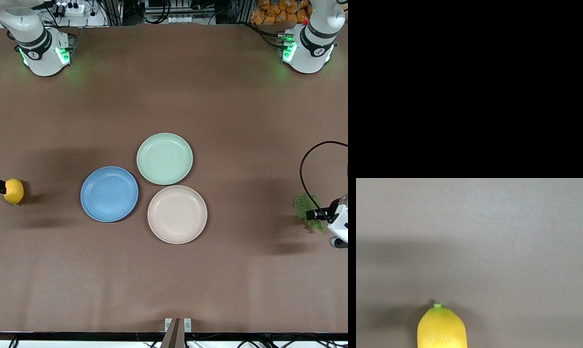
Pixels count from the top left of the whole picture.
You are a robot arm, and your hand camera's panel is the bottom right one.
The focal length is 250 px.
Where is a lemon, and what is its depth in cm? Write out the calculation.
Position in the image: (442, 342)
Edges: (416, 343), (467, 339)
Apparent size = √((467 - 416)² + (343 - 339)²) = 51 px
Real size ≈ 5.7 cm
Depth = focal length × real size / apparent size = 250 × 5.7 / 51 = 27.9 cm
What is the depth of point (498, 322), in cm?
31.8
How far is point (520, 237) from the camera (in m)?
0.296
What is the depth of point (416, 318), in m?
0.322
